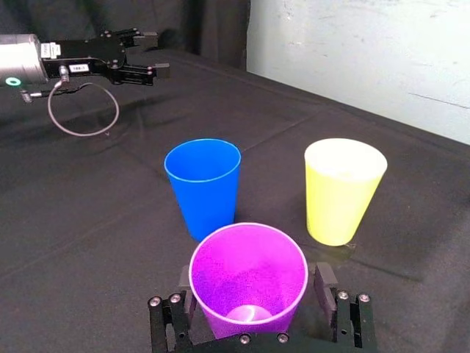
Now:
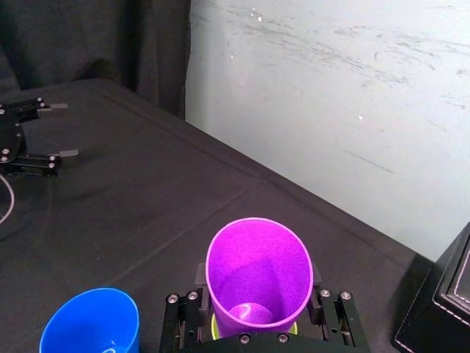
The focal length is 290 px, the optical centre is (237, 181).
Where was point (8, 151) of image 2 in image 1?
[117, 60]
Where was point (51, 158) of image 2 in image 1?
[149, 68]
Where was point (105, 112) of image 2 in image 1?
[175, 69]
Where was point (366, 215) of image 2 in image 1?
hidden
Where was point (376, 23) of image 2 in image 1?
out of view
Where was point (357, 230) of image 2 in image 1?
[433, 140]
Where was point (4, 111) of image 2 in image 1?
[110, 35]
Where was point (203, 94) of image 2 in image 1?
[259, 62]
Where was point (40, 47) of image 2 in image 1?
[119, 20]
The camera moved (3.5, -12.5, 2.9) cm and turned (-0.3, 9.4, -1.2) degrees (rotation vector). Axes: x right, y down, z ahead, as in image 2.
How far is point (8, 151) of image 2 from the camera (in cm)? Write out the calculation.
Match in image 1: (117, 60)
Lens distortion: small
With the camera's turn undone = (117, 60) rotated by (0.3, -9.4, 1.2) degrees = (59, 44)
Shift in y = 44 - 151 = -107 px
Pixels from centre = 44 - 181 = -137 px
Depth = (focal length × move down - pixels from centre × move ahead) / shift = (290 × (-12.5) - (-137) × 2.9) / (-107) = (-3625 - (-397.3)) / (-107) = -3227.7 / (-107) = 30.2 cm
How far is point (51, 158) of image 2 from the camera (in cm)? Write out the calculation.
Match in image 1: (149, 68)
Lens distortion: small
With the camera's turn undone = (149, 68) rotated by (0.3, -9.4, 1.2) degrees = (96, 56)
Shift in y = 56 - 158 = -102 px
Pixels from centre = 56 - 181 = -125 px
Depth = (focal length × move down - pixels from centre × move ahead) / shift = (290 × (-12.5) - (-125) × 2.9) / (-102) = (-3625 - (-362.5)) / (-102) = -3262.5 / (-102) = 32.0 cm
